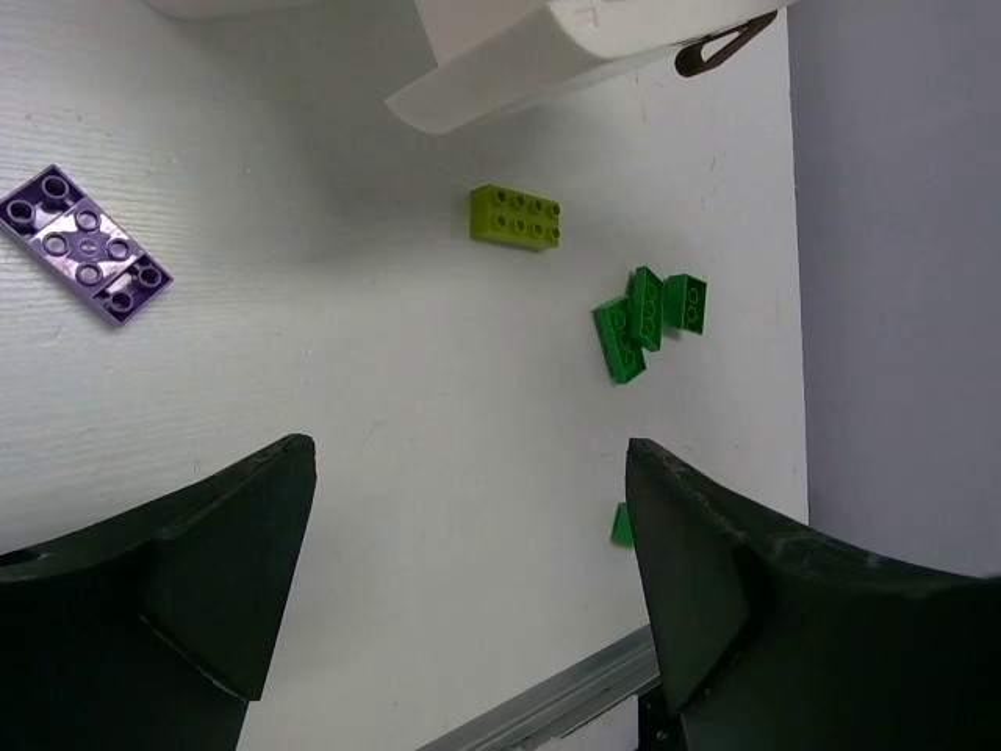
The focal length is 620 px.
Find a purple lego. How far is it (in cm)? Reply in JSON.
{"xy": [47, 215], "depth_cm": 25.3}
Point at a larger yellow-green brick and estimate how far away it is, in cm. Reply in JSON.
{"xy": [509, 218], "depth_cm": 40.1}
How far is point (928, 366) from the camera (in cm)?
65.7
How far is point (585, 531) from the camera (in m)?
0.478
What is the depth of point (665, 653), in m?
0.115
